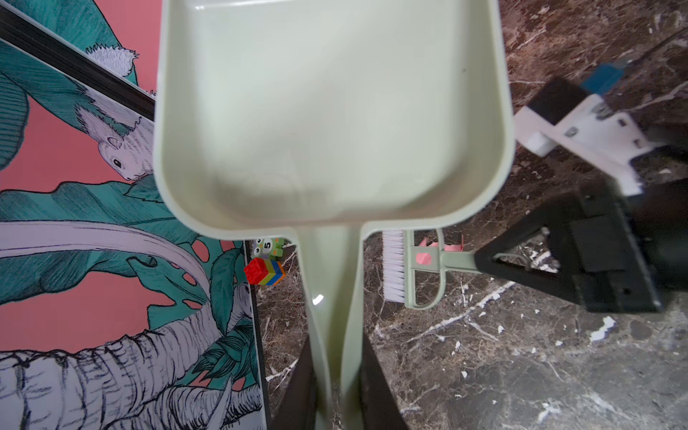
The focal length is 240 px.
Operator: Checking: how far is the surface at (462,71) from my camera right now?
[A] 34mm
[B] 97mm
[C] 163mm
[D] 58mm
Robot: [B] 97mm
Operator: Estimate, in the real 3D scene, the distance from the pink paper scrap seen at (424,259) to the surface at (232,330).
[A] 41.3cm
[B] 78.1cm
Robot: [A] 41.3cm
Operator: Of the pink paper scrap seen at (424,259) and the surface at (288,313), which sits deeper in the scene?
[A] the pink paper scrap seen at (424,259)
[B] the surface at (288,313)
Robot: [B] the surface at (288,313)
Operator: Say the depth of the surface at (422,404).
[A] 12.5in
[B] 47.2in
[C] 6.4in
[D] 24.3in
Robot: [A] 12.5in
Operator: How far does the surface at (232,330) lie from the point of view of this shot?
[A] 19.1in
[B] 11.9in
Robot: [A] 19.1in
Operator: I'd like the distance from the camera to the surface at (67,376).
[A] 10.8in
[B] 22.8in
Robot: [A] 10.8in
